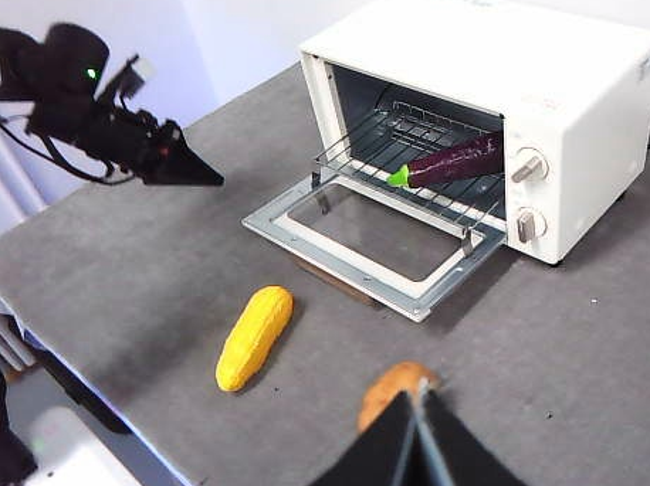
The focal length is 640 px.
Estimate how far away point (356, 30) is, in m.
0.770
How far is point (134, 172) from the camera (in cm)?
70.9
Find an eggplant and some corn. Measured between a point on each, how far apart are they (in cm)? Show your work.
Eggplant: pixel (474, 157), depth ~ 71.6 cm
Corn: pixel (263, 319), depth ~ 68.5 cm
Difference across the image ~ 29.1 cm
Depth difference = 71.6 - 68.5 = 3.1 cm
Straight-line distance = sqrt(difference across the image**2 + depth difference**2) = sqrt(29.1**2 + 3.1**2) = 29.3 cm
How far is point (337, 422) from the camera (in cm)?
62.8
